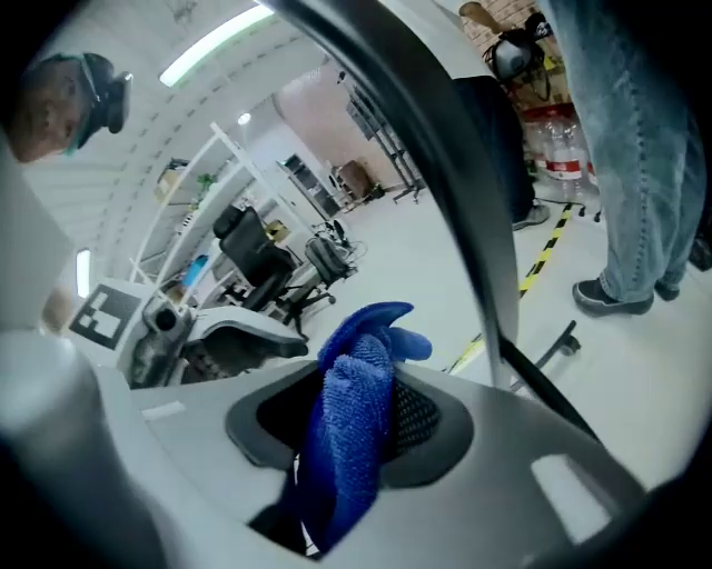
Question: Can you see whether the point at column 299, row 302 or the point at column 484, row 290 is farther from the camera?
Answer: point at column 299, row 302

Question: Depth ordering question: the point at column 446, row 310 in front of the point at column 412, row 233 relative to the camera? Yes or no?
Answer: Yes

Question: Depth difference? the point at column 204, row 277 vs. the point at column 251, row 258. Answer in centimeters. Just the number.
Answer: 20

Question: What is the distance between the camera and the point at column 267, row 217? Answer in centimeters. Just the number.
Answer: 183

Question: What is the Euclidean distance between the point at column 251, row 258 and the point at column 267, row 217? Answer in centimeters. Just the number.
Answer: 79

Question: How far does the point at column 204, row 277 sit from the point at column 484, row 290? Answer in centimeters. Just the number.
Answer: 224

